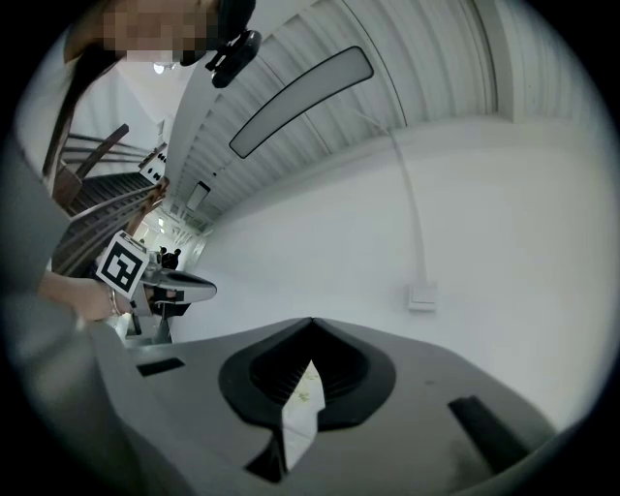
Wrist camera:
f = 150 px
Camera distance of the point at (222, 122) (cm)? Reply in plain English.
=> Looks like 113.2 centimetres.
Guess how far the point at (242, 272) is from the lens. (Unit: cm) Reply in plain English.
=> The depth is 108.3 centimetres.
The point at (196, 263): more than 100 centimetres from the lens or not? Answer yes or no.
=> Yes
Relative to the camera, is the point at (238, 267) farther off than the point at (199, 221)? Answer yes or no.
=> No
